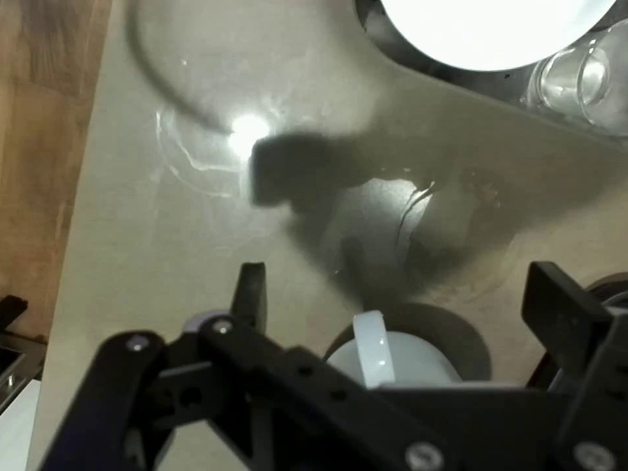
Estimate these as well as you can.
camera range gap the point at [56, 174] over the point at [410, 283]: 91.4 cm
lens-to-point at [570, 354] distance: 13.3 cm
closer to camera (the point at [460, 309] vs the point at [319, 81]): the point at [319, 81]
